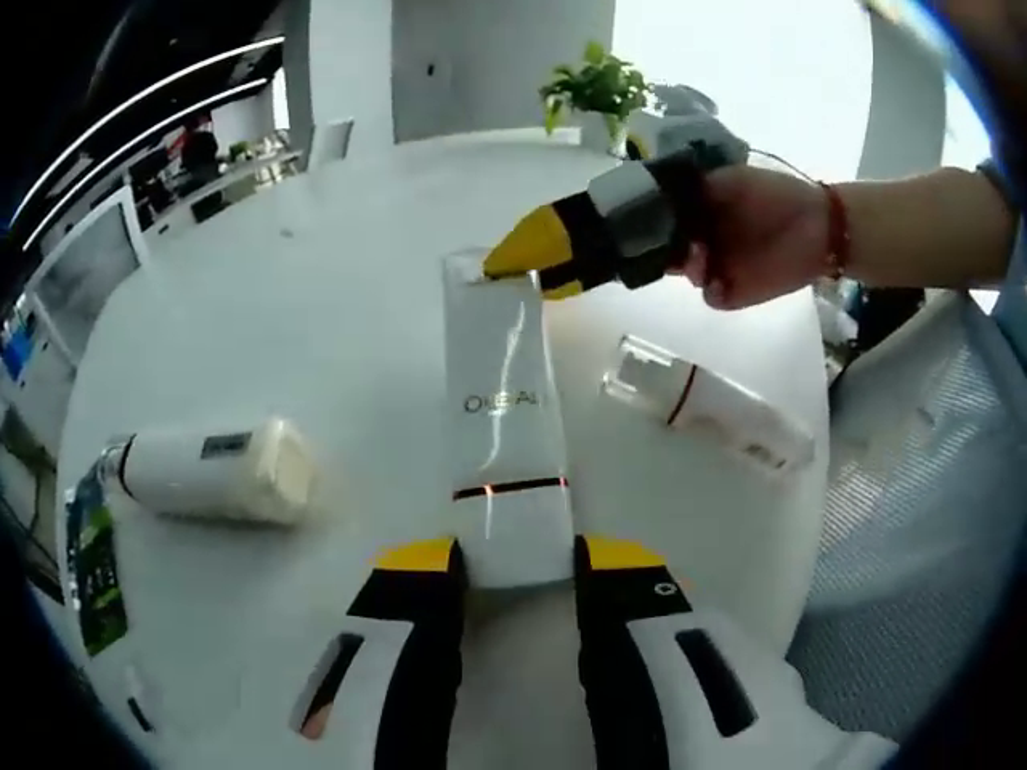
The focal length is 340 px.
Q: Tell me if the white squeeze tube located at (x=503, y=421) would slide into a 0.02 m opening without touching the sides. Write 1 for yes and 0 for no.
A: 0
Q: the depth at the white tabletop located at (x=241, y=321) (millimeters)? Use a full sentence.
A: The depth of the white tabletop located at (x=241, y=321) is 214 mm.
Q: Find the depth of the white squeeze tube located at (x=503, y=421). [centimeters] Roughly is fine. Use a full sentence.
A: Looking through the camera, the white squeeze tube located at (x=503, y=421) is about 12 cm away.
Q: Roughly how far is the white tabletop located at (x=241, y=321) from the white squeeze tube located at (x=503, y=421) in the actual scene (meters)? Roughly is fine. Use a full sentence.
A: The white tabletop located at (x=241, y=321) and the white squeeze tube located at (x=503, y=421) are 0.26 m apart.
